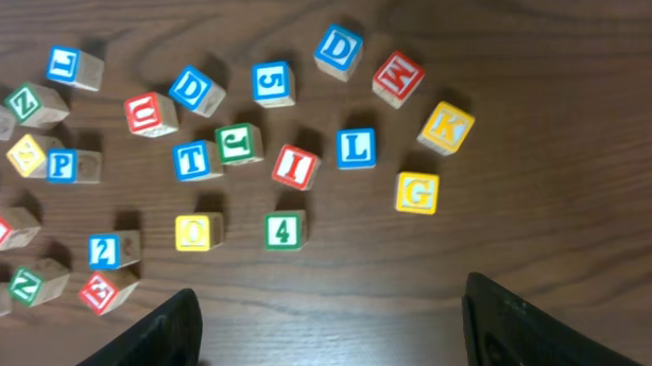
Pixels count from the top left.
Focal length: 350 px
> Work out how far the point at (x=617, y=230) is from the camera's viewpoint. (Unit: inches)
Approx. 11.1 in.
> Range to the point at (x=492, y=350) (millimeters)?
Approx. 83 mm.
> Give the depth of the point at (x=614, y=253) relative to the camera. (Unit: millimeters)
Approx. 281 mm.
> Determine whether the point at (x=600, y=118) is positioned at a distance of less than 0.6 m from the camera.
Yes.
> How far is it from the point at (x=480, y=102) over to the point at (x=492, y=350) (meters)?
Approx. 0.255 m.
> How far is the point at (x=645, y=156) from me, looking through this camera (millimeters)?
Approx. 279 mm.
